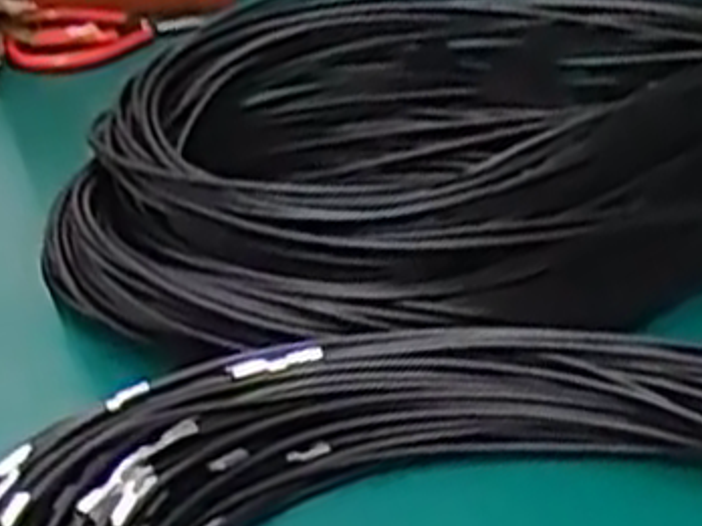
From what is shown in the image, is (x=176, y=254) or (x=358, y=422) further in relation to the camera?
(x=176, y=254)

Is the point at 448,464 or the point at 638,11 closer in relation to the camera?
the point at 448,464

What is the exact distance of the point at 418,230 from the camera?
621 millimetres

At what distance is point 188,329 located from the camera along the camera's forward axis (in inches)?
23.40

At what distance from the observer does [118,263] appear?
0.619 metres

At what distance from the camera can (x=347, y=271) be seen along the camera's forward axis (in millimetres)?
598

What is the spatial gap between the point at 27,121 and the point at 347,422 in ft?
1.354

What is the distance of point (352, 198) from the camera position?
2.063 ft

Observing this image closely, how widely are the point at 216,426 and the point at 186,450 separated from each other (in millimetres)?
19

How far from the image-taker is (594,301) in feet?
2.062

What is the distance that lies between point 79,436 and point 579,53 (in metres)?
0.338

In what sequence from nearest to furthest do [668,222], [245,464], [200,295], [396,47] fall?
[245,464], [200,295], [668,222], [396,47]

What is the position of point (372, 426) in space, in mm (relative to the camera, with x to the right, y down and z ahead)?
(8, 61, 548)

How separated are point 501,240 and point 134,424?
0.583 feet

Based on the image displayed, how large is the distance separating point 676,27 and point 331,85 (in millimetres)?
169

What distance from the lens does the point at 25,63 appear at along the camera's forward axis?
35.60 inches

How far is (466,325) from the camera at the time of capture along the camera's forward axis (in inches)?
22.85

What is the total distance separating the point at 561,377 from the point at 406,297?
0.075 m

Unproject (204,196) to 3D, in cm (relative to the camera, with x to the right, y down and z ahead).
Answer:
(-6.0, -2.7, 61.4)

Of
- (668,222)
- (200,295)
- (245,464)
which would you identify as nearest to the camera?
(245,464)

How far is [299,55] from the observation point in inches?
28.16

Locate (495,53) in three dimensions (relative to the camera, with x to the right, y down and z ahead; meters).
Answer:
(0.075, -0.108, 0.764)

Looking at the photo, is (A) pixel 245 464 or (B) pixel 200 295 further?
(B) pixel 200 295
